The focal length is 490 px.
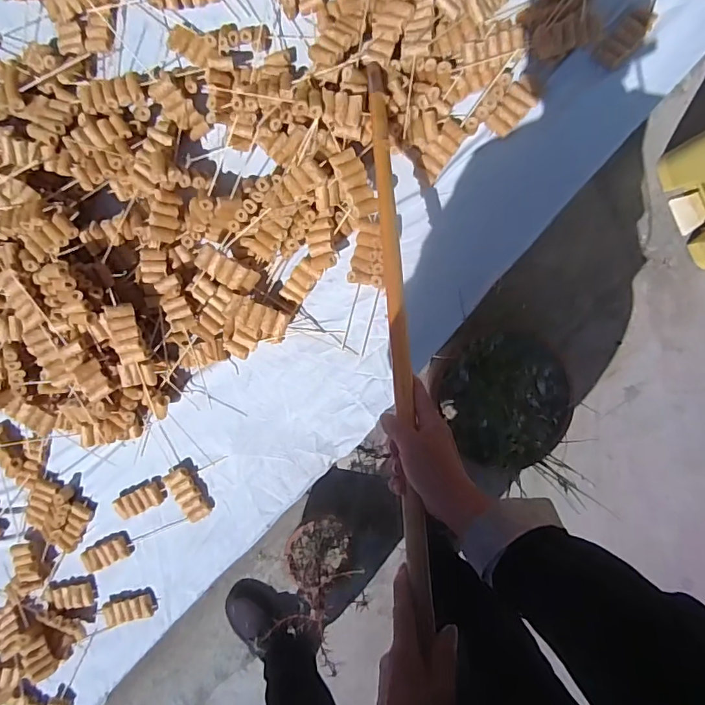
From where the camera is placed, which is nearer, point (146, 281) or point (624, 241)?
point (146, 281)

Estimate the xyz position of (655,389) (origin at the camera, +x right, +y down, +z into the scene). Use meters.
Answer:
(0.689, 0.085, 1.120)

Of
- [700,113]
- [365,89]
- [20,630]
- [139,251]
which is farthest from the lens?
[700,113]

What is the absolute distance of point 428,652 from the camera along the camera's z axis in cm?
42.7

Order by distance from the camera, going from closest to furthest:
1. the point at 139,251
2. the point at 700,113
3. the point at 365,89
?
the point at 365,89 → the point at 139,251 → the point at 700,113

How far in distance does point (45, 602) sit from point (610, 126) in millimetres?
1247

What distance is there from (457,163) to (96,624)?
1.02 meters

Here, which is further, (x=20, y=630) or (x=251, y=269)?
(x=20, y=630)

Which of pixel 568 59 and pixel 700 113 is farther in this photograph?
pixel 700 113

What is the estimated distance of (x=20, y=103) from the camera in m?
0.77

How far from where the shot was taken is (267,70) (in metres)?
0.77

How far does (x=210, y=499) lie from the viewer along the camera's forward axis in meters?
0.87

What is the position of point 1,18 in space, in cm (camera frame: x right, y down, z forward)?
(-58.6, -55.7, 82.2)

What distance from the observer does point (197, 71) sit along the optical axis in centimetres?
77.3

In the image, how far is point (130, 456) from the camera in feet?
2.86

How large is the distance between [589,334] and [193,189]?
2.846 feet

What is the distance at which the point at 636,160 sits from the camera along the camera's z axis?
108.2 cm

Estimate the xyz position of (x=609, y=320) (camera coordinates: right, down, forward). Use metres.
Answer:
(0.572, -0.071, 1.097)

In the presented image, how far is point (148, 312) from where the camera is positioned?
0.80 metres

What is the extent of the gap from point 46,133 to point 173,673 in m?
1.09

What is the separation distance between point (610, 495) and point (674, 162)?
73.5 centimetres

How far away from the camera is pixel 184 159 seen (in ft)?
2.67

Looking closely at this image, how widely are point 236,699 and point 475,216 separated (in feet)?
3.81
